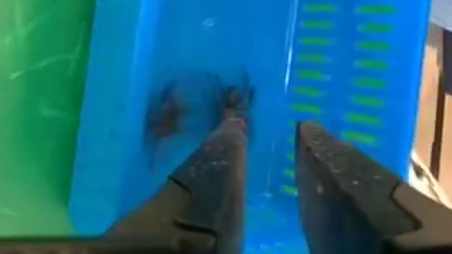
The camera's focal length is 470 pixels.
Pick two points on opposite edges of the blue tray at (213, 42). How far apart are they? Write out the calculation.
Real size ≈ 10.6 cm
Opposite edges: (91, 26), (420, 70)
Size in pixels = sqrt((420 - 91)^2 + (70 - 26)^2) = 332 px
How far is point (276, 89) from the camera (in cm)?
19.1
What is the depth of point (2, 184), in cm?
13.4
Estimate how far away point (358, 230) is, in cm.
6.4
